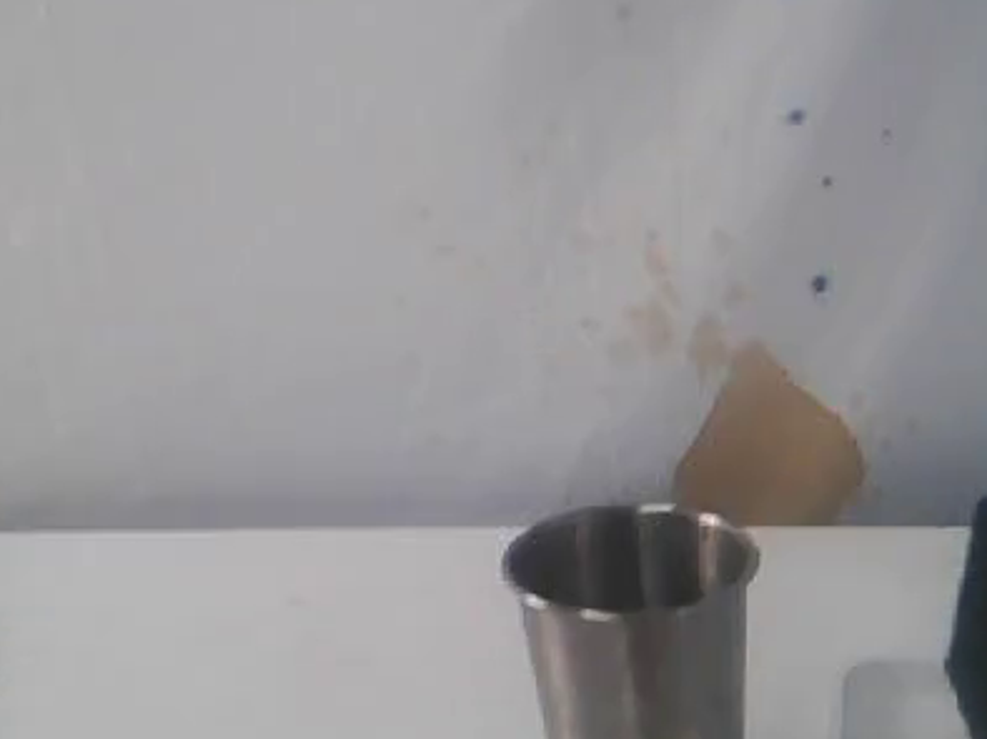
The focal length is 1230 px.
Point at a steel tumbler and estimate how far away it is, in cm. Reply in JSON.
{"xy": [632, 592], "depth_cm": 45.6}
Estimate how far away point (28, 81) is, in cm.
78.2
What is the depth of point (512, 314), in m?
0.77
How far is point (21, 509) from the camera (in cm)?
85.7
